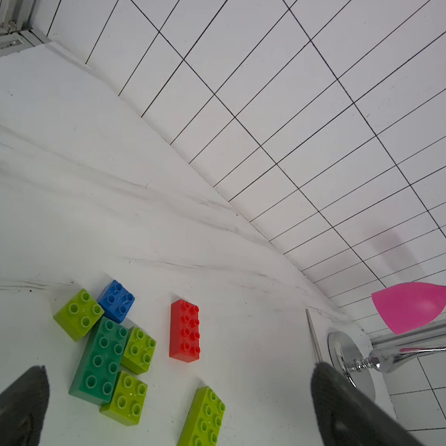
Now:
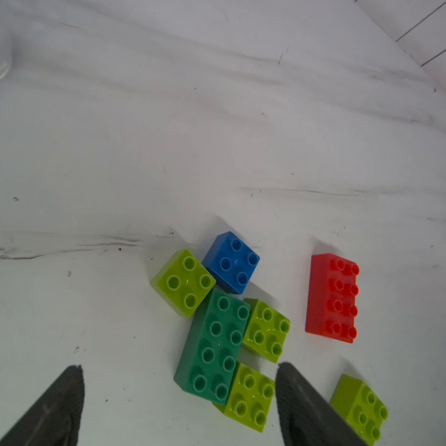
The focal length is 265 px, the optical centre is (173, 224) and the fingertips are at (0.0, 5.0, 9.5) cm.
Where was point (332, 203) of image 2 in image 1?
[182, 272]
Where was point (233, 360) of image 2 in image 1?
[116, 365]
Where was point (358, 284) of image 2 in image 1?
[199, 319]
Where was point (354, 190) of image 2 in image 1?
[195, 265]
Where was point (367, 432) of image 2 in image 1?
[213, 422]
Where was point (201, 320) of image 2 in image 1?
[93, 338]
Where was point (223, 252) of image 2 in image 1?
[109, 292]
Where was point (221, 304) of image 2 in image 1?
[108, 325]
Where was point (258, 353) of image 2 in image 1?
[134, 361]
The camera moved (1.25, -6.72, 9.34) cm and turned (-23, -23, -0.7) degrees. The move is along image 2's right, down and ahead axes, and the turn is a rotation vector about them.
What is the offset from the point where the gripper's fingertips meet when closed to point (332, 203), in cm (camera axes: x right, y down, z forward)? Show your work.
Match in image 1: (182, 272)
Lens distortion: small, but non-square pixels can throw off triangulation
Depth ~ 25.5 cm
Right of the camera = (x - centre x) * depth / focal length = (332 - 173) * 25.5 / 265 = 15.3 cm
Down from the camera = (y - centre y) * depth / focal length = (203 - 224) * 25.5 / 265 = -2.0 cm
From the fingertips = (right, down, depth) - fingertips = (15.3, -2.0, 25.5) - (0.0, 5.0, 9.5) = (15.3, -7.0, 16.0) cm
Between the fingers? no
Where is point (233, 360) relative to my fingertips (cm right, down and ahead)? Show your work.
Match in image 1: (116, 365)
Lens distortion: small
Without the rotation = (116, 365) rotated by (23, 23, 0.7) degrees = (225, 246)
Disparity in y = 246 - 360 = -114 px
Pixels from centre = 246 - 224 = 22 px
Depth = (focal length * move down - pixels from centre * move ahead) / disparity = (265 * (-6.72) - 22 * 9.34) / (-114) = (-1780.8 - 205.48) / (-114) = -1986.28 / (-114) = 17.4 cm
Right of the camera ~ 3.9 cm
Down from the camera ~ 8.4 cm
From the fingertips = (right, down, depth) - fingertips = (3.9, 8.4, 17.4) - (0.0, 5.0, 9.5) = (3.9, 3.4, 7.9) cm
Between the fingers? no
